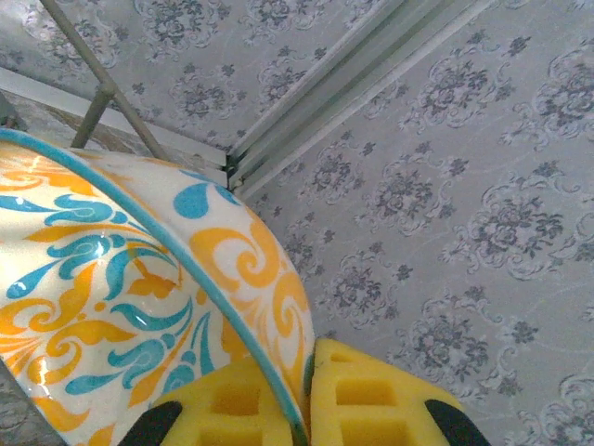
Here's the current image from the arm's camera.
How far apart are point (x=3, y=301) and the flowery bowl seen at (x=122, y=269) in real space, point to point?
about 0.036 m
Is it the case that point (x=280, y=390) is closer to the camera than point (x=148, y=321)? Reply YES or NO.
YES
Please report the distance between the lens and the flowery bowl seen at (x=122, y=269).
about 0.132 m
How much distance lies between point (x=334, y=373) and point (x=187, y=236), point to point?
about 0.040 m
depth check: point (x=3, y=301) vs point (x=334, y=373), which is farther
point (x=3, y=301)
What distance separates point (x=187, y=236) from the camera?
about 0.062 m
For this image, is point (x=288, y=53) less than 0.2 m away from the camera? Reply YES or NO.
NO
How far does point (x=148, y=321) sit from point (x=288, y=53)?
about 0.273 m
